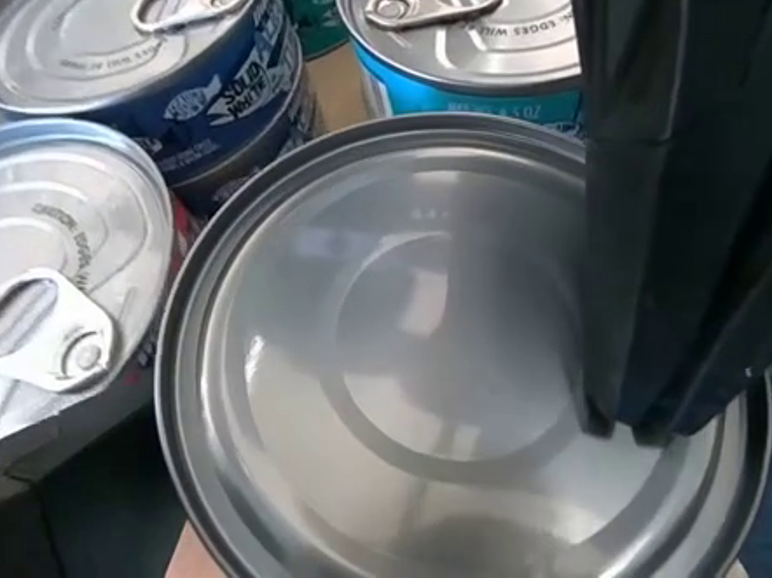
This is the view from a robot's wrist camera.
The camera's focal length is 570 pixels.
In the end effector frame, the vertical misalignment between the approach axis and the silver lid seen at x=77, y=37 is sixty-two millimetres up.
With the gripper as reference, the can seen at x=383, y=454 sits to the left.
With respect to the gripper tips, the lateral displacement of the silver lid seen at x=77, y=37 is ninety-two millimetres to the left.
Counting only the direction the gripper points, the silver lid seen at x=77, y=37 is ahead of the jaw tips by fifty-nine millimetres.
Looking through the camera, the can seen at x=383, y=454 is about eighty-four millimetres away.
